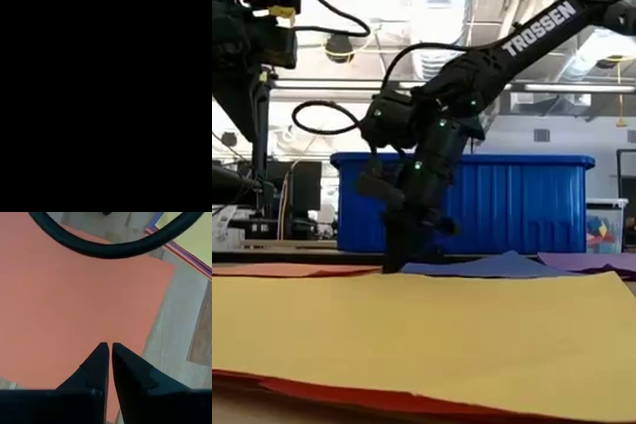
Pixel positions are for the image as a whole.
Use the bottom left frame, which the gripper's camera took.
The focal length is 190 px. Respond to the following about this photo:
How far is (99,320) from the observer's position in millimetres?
264

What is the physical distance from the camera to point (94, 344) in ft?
0.863

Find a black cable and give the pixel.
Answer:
(110, 251)

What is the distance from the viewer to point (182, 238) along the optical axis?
26.7 cm

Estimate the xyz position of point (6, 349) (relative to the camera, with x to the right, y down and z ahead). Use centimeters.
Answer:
(-14.0, 4.4, 25.8)

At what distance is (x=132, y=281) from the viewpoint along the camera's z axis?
266 millimetres

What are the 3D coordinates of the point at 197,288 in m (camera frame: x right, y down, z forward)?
(0.125, -0.041, 0.269)

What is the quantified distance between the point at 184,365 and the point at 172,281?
11.8 centimetres

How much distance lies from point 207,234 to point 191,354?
0.165m

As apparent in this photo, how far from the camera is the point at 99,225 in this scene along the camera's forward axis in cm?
26.5

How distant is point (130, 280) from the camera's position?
10.48 inches

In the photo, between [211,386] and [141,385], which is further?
[211,386]

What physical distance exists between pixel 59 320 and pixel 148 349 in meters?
0.129

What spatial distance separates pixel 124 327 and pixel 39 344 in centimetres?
12.0

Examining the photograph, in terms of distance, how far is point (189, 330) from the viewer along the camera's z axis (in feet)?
0.882

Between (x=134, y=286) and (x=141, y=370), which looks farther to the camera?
(x=134, y=286)

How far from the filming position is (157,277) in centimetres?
26.7

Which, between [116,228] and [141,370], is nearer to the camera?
[141,370]
